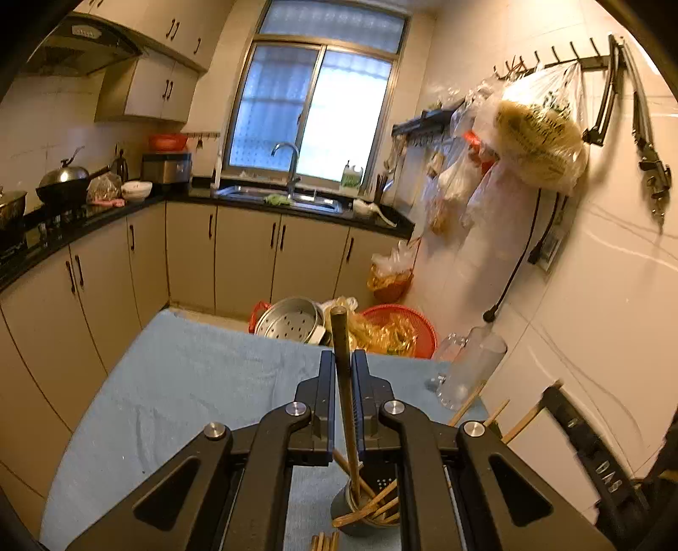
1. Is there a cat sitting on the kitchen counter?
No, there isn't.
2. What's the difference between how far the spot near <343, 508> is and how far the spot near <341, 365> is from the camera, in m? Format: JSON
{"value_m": 0.09}
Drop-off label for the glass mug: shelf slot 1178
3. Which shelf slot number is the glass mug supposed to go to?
The glass mug should go to shelf slot 1178.
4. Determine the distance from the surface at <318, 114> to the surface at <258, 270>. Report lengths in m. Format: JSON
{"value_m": 1.23}
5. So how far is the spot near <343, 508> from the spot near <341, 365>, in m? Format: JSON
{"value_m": 0.21}
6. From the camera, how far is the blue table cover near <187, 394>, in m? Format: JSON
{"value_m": 0.33}
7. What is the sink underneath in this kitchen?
The sink is under the window.
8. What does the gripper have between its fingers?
A wooden chopstick.
